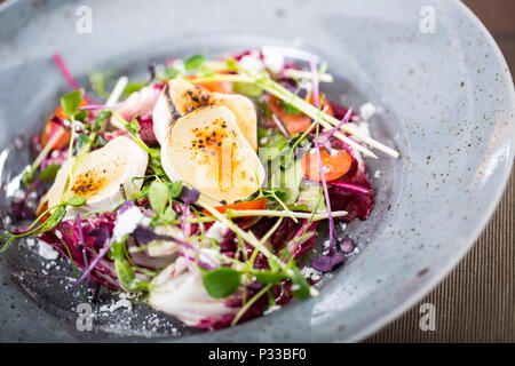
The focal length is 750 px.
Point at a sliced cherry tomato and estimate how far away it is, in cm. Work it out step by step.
Pixel: (242, 206)
Edges: (204, 212), (266, 203)
Apparent size = √((266 − 204)² + (212 − 203)²) = 63 px
Actual size ≈ 3.0 cm
Distance from the camera = focal length × actual size ÷ apparent size = 750 × 3.0 ÷ 63 = 35.7 cm
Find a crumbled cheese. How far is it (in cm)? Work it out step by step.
Pixel: (127, 222)
Edges: (113, 237), (140, 209)
Apparent size = √((140 − 113)² + (237 − 209)²) = 39 px
Actual size ≈ 1.7 cm
Distance from the camera = focal length × actual size ÷ apparent size = 750 × 1.7 ÷ 39 = 32.7 cm
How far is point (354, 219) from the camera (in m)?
0.369
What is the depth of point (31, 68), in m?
0.428
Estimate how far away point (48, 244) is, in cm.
37.3
